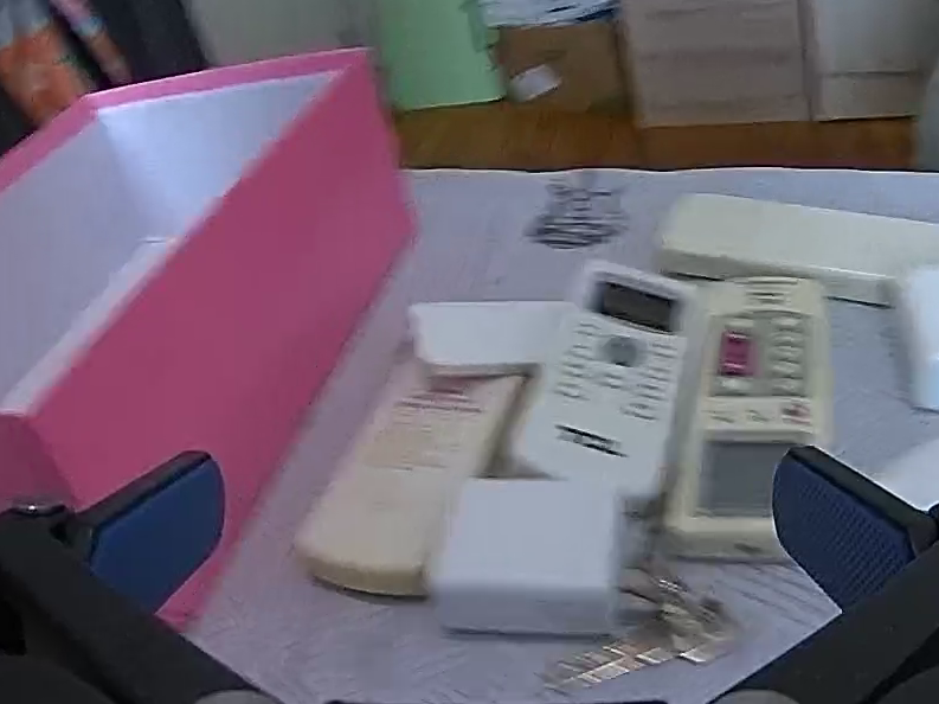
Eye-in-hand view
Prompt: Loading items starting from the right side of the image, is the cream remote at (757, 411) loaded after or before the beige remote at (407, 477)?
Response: before

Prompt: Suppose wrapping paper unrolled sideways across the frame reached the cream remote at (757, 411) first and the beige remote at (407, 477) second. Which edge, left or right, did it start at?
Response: right

